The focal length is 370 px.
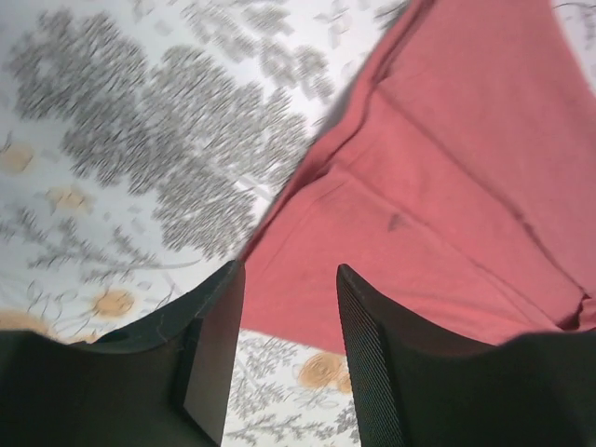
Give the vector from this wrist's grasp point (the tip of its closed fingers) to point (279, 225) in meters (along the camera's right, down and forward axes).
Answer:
(-0.005, -0.019, 0.078)

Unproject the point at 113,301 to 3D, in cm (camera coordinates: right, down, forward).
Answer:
(-10.4, 4.3, 21.2)

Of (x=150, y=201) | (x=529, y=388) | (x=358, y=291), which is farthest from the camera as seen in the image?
(x=150, y=201)

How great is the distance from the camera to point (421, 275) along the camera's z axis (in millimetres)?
292

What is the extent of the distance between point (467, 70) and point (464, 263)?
153 mm

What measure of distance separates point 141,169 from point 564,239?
362 millimetres

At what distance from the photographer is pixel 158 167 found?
0.623 feet

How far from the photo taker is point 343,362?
0.308 metres

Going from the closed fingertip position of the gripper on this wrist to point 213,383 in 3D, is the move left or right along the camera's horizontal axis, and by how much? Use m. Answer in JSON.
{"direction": "left", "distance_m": 0.020}

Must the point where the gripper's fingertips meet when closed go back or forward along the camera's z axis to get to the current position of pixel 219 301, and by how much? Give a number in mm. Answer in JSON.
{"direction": "back", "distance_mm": 44}

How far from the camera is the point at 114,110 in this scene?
172 millimetres

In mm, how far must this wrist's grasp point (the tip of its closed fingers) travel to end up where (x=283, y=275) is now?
98

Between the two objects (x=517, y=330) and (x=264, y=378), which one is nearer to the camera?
(x=264, y=378)

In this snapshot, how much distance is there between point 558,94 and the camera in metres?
0.262

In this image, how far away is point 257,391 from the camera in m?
0.286

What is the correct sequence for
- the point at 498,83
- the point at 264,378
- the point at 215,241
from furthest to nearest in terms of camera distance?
the point at 264,378 > the point at 498,83 > the point at 215,241

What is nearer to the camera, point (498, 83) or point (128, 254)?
point (128, 254)

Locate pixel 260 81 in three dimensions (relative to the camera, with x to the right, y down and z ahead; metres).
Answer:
(-0.016, -0.075, 0.189)

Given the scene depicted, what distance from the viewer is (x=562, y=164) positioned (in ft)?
0.958

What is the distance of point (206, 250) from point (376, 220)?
116 millimetres

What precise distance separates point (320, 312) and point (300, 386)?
7.5 cm

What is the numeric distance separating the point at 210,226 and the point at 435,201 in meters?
0.161

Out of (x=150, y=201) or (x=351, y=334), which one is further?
(x=150, y=201)

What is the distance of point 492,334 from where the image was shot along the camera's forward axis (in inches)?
14.35

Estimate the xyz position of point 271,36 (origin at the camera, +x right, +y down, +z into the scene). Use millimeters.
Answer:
(-10, -95, 182)

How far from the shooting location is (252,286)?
0.791 ft

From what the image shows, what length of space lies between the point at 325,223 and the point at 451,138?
10.4 centimetres
